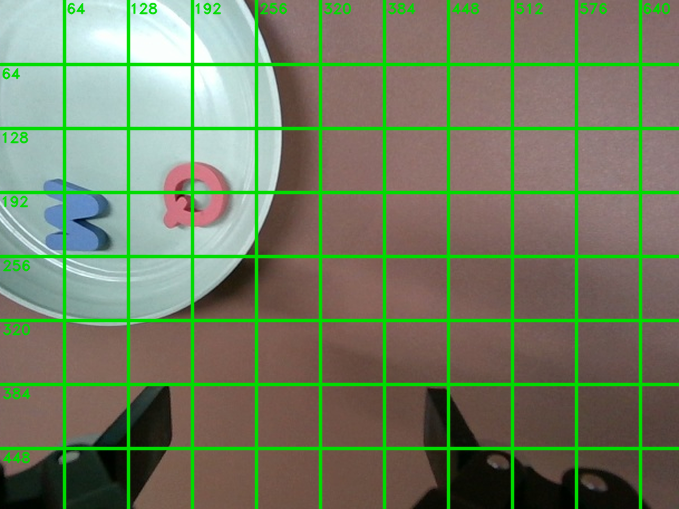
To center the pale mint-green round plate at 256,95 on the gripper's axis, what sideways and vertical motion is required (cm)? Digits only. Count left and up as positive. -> 2.2, 13.0
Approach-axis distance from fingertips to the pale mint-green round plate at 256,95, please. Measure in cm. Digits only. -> 5.2
